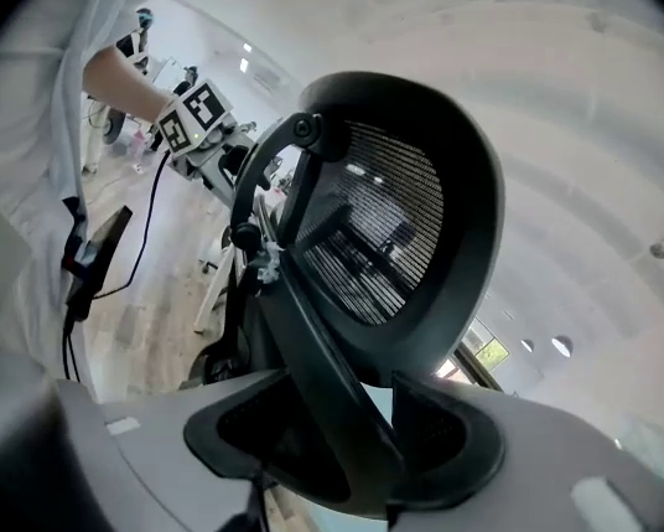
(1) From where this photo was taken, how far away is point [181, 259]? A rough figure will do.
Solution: 1.3 m
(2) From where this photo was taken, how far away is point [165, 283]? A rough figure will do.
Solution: 1.1 m
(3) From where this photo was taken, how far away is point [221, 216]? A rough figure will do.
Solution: 2.4 m
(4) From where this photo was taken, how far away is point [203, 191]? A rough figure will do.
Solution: 2.6 m
